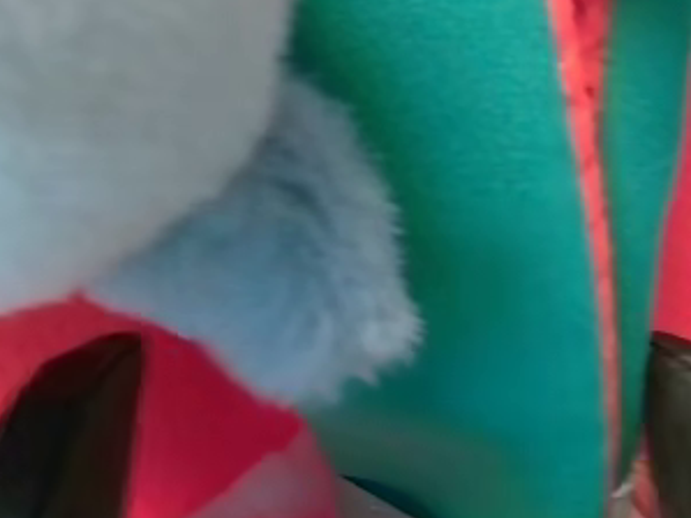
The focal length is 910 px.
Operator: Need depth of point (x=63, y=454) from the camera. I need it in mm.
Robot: Looks like 93mm.
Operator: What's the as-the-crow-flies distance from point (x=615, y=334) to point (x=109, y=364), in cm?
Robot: Around 6.0cm, point to point.
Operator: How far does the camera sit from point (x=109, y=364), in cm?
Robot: 11.1cm.
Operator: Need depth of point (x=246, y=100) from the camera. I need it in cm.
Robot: Its depth is about 6.0cm.
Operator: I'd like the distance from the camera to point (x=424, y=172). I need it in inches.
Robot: I'd estimate 3.6in.
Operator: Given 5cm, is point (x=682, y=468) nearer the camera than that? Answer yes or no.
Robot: No.
